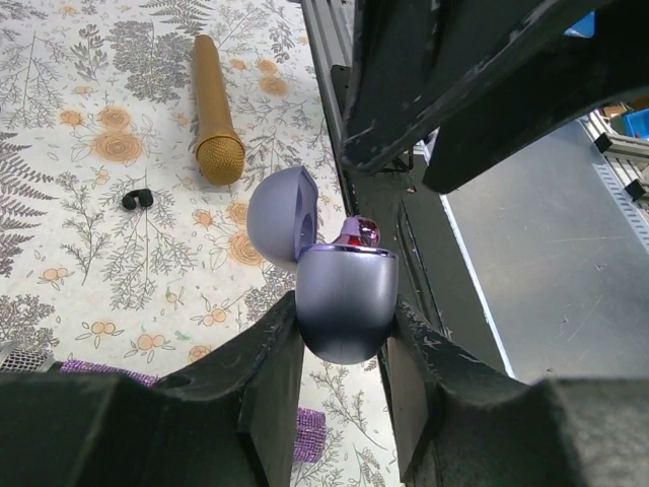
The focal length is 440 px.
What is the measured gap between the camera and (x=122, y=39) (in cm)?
54.6

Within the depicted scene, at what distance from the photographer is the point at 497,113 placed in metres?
0.186

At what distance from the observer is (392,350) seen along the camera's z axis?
131 mm

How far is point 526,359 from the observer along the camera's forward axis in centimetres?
44.2

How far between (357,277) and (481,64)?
0.062 meters

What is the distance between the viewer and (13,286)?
34.8 centimetres

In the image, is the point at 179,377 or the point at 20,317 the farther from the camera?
the point at 20,317

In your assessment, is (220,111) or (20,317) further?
(220,111)

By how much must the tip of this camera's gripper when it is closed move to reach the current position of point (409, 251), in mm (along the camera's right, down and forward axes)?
(88, -12, 334)

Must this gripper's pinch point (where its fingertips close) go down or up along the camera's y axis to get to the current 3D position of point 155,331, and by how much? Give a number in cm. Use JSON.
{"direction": "down", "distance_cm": 5.0}

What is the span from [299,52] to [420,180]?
27.1cm

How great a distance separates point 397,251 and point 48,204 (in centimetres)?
33.5

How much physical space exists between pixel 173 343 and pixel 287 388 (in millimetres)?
269

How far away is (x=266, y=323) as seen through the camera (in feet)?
0.367

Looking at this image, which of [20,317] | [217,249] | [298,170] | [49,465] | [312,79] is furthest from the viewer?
[312,79]

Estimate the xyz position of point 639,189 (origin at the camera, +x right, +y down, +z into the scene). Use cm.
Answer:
(51.7, -8.9, 67.9)

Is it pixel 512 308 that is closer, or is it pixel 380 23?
pixel 380 23

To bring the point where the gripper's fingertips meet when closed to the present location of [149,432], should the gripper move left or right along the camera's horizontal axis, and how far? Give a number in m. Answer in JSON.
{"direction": "left", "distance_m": 0.026}

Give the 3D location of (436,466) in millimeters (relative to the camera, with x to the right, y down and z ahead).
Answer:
(18, 36, 68)

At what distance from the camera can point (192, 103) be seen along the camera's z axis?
517mm

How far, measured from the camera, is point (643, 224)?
656 millimetres

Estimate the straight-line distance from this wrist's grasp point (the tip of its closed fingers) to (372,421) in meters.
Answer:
0.254

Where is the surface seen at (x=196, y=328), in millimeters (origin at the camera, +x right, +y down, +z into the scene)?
(-106, 71, 369)

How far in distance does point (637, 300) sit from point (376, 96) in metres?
0.591

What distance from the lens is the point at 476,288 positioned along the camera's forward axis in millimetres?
475

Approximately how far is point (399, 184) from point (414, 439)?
0.468 metres

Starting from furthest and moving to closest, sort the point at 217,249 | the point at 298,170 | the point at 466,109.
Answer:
the point at 217,249 → the point at 466,109 → the point at 298,170
